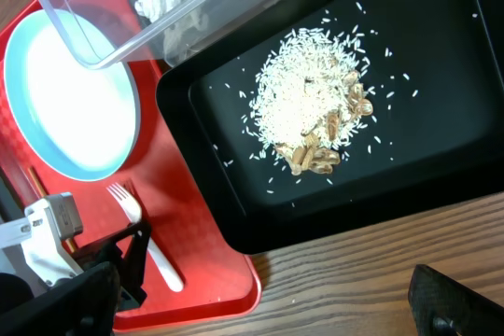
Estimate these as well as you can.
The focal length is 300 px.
1. What lateral correction lines the TCP up with the white fork? Give it in centimetres.
It's 16.9cm to the left.
2. Relative to the gripper's current aim, how far over and up or down is the red serving tray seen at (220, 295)? Give it in centimetres.
Slide 5.5cm to the left and 22.8cm down.
3. Would the gripper still be short of the red serving tray after advancing 40cm in the direction it points?
nope
4. In gripper-forward terms, how far away is the white fork from the tips? Give it in centimetres.
That'd be 24.7cm.
